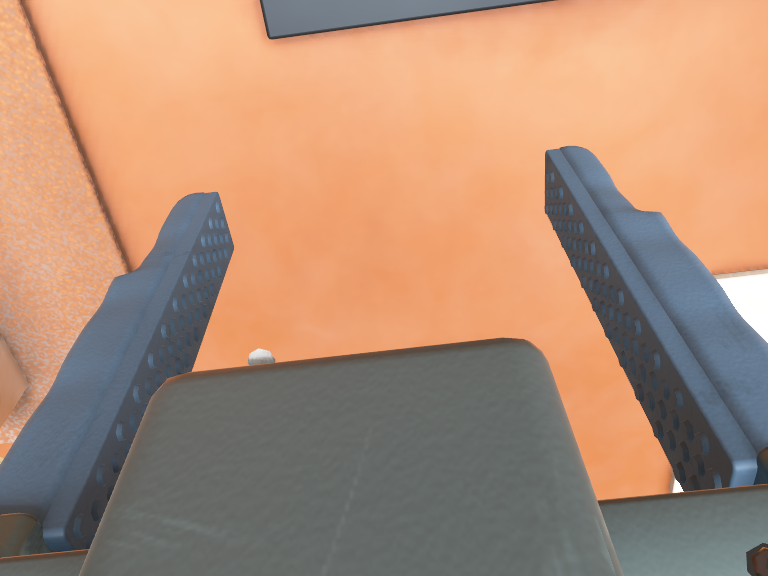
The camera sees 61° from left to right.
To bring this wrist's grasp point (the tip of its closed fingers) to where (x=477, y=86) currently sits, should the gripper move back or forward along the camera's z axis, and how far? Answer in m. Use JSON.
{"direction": "forward", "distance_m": 0.167}

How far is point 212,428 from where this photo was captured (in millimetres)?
46

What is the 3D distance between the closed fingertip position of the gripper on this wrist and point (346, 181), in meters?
0.199

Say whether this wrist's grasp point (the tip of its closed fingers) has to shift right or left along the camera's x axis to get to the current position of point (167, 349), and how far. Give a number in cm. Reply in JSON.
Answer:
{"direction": "left", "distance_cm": 4.0}

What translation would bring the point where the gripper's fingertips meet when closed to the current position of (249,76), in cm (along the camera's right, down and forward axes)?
(-6.7, -8.4, 16.2)

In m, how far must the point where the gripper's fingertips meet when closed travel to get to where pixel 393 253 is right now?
0.220

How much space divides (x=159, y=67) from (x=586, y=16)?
8.28 inches

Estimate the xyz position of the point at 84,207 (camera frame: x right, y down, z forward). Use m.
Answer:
(-0.163, -0.044, 0.358)

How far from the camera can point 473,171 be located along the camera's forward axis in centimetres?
36.0

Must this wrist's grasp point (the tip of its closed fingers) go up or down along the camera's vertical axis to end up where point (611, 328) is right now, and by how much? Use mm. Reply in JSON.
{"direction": "down", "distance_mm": 30}

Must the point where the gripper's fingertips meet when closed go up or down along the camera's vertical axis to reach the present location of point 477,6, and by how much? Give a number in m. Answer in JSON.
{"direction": "up", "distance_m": 0.107}

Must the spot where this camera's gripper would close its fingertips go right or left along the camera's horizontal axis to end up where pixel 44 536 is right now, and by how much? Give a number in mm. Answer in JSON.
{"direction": "left", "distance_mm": 42}

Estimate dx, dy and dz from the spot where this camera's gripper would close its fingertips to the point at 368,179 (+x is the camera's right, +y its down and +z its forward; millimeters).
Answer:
(-8, -37, 194)

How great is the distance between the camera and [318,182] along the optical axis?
0.362 m

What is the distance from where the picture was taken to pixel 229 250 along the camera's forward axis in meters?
0.168

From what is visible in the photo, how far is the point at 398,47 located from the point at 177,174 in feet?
0.448

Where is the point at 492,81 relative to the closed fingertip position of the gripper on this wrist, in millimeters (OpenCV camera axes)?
(55, -82, 166)

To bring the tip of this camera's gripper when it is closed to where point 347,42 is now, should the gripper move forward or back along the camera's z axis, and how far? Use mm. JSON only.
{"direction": "forward", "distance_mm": 154}

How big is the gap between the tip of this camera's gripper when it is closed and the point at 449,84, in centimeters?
18.8

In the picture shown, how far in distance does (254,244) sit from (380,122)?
4.07 inches
